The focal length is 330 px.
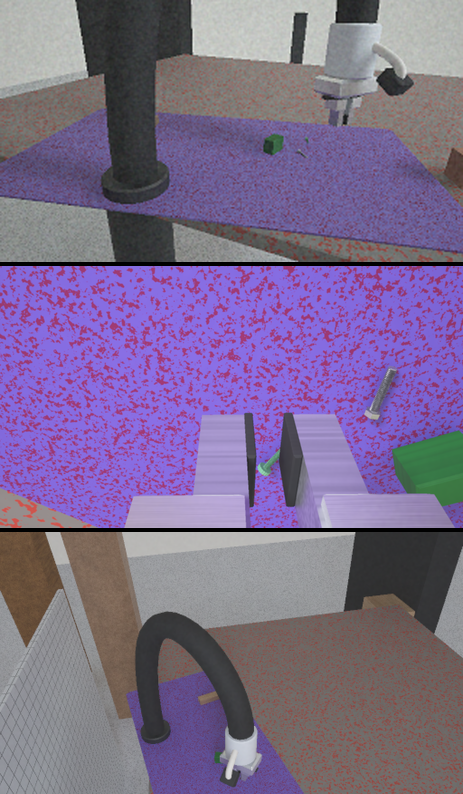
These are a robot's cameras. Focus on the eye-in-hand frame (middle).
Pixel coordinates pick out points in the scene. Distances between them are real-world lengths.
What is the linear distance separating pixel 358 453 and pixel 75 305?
14.9 centimetres

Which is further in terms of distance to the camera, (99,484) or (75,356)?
(99,484)

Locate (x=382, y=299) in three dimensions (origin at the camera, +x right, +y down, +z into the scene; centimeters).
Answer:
(5.9, -3.8, 13.0)

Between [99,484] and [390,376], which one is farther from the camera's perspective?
[99,484]

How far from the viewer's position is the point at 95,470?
17.4 centimetres

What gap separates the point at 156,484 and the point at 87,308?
0.10 meters

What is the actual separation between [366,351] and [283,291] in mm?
45

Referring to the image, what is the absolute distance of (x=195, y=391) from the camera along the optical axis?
150 millimetres

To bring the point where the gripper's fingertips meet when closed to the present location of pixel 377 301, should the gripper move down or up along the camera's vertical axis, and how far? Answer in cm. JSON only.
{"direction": "up", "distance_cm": 4.9}

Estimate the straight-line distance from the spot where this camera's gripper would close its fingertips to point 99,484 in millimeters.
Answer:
122

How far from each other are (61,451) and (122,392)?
4.9cm

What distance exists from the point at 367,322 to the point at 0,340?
0.488ft

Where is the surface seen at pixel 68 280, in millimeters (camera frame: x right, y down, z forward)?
(-60, -43, 123)

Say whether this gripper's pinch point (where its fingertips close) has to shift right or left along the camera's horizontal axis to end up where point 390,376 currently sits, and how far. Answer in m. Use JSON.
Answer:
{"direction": "right", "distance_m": 0.059}

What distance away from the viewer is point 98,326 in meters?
0.13

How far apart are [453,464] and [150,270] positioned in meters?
0.15

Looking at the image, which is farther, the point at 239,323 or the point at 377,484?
the point at 377,484

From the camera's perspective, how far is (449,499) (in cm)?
15.4

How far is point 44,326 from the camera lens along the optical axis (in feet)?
0.43

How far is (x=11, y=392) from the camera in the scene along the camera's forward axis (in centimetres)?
14.7

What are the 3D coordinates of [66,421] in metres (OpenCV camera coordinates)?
(-0.078, 0.012, 0.157)

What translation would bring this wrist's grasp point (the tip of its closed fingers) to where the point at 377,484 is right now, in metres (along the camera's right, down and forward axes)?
(0.072, 0.038, 0.091)

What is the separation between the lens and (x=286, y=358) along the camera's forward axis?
0.468 feet

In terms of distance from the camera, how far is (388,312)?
5.24 inches

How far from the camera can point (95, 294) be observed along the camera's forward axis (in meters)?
0.13
